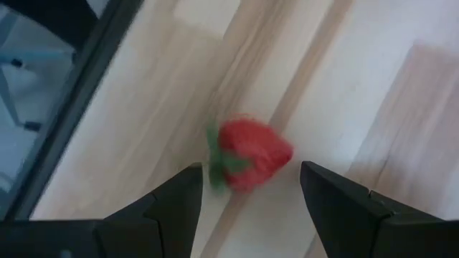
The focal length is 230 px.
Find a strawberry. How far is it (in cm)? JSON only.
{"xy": [251, 151], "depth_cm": 10.4}
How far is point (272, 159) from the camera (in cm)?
10.5
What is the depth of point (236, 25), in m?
0.123
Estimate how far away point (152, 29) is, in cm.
13.1
